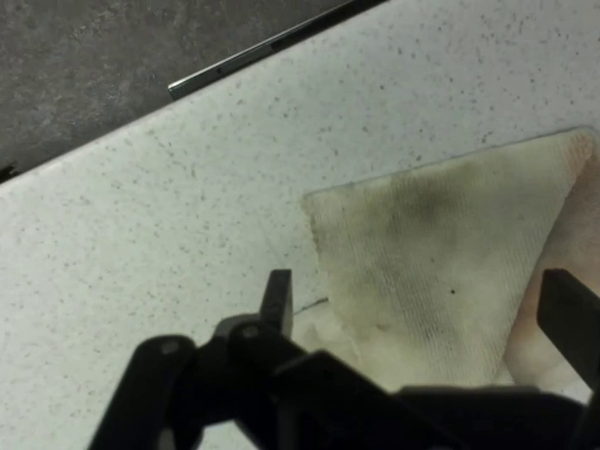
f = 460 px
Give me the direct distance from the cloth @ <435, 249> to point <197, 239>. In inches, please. 4.8 in
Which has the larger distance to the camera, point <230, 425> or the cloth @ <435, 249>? point <230, 425>
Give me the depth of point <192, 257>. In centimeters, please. 24.1 cm
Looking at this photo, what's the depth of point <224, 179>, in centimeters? 22.3 cm
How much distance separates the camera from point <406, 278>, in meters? 0.234 m
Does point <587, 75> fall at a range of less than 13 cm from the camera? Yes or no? no
